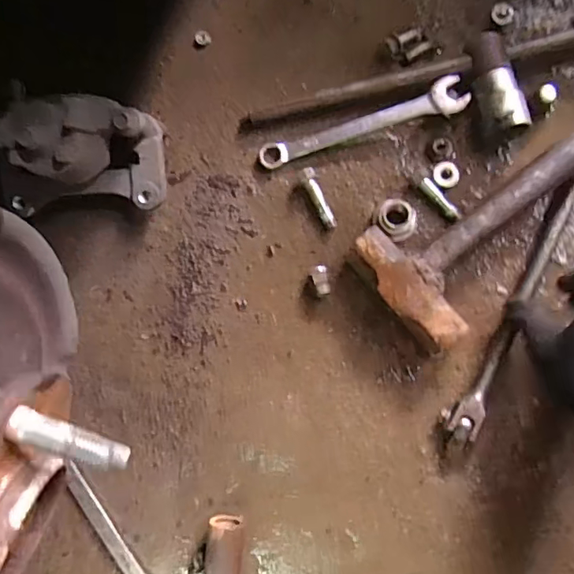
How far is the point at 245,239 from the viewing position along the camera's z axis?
532mm

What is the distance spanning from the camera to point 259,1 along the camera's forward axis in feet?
1.862

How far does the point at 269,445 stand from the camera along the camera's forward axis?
0.511 metres

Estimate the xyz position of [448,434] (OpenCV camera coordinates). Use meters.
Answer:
(0.146, 0.134, 0.482)

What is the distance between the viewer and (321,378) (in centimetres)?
51.1

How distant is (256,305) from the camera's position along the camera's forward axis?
525 millimetres

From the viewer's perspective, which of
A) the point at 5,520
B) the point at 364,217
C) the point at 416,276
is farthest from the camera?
the point at 364,217

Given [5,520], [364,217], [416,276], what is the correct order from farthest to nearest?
[364,217]
[416,276]
[5,520]

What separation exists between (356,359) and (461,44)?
1.062 feet

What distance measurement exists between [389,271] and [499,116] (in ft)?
0.565

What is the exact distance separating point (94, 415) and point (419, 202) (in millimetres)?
382

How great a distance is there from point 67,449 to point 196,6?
52.9 cm

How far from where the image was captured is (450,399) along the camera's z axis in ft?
1.611

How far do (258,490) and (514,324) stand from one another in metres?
0.283

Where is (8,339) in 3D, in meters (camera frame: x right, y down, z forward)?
(-0.130, 0.024, 0.248)

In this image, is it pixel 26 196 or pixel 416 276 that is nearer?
pixel 416 276

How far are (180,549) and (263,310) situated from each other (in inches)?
9.48

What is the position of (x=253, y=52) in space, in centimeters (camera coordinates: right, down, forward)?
(-3.5, -24.7, 56.0)

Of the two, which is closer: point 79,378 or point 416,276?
point 416,276

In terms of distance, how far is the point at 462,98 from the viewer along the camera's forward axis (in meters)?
0.498

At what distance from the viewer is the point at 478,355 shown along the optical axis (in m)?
0.493

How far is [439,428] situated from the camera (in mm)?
489

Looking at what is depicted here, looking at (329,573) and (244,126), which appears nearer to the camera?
(329,573)
